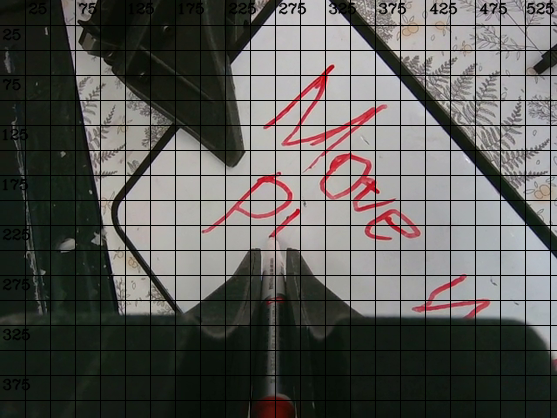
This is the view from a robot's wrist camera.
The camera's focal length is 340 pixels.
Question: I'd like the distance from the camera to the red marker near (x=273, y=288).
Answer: Depth: 11.4 cm.

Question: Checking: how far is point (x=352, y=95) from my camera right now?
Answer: Roughly 16.9 cm from the viewpoint.

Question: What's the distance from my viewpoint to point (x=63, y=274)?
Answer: It's 30.0 cm away.

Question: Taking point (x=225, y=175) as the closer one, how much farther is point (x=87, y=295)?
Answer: Point (x=87, y=295) is farther by 8.9 cm.

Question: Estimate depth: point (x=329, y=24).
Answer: It's 16.6 cm away.

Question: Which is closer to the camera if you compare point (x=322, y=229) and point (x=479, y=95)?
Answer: Point (x=322, y=229) is closest.

